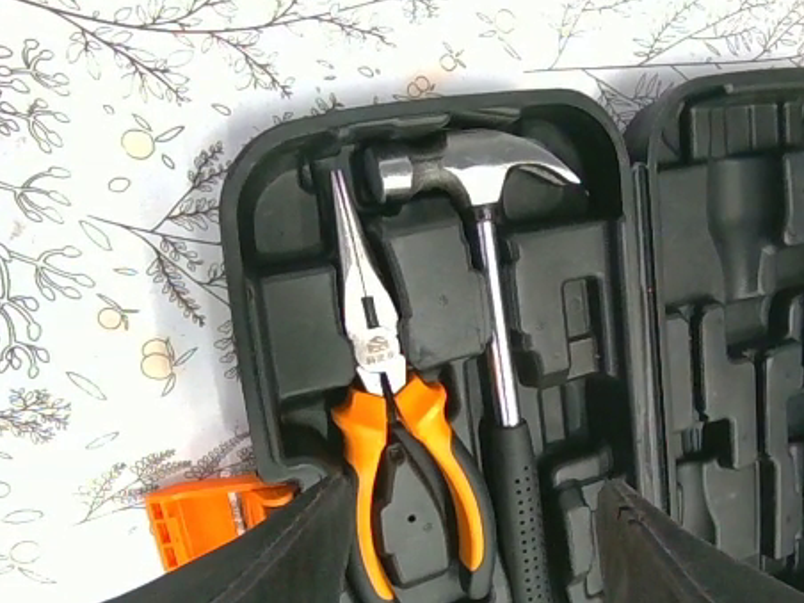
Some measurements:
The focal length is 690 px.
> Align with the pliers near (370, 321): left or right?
Left.
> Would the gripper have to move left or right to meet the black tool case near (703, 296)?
Right.
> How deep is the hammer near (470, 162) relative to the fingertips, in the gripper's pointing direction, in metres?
0.128m.
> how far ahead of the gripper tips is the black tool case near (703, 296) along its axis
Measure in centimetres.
14.2cm.
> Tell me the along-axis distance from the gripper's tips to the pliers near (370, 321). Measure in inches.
3.4in.
